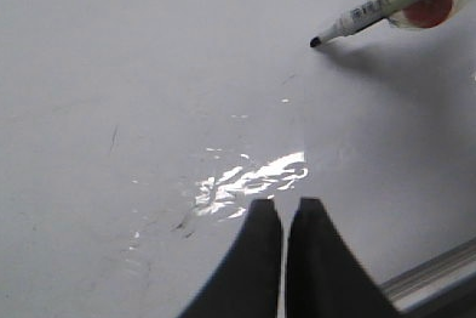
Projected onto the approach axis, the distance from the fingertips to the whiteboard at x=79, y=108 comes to 182 mm.
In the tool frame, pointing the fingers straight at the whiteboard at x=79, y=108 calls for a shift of 101 mm to the left and 52 mm down.
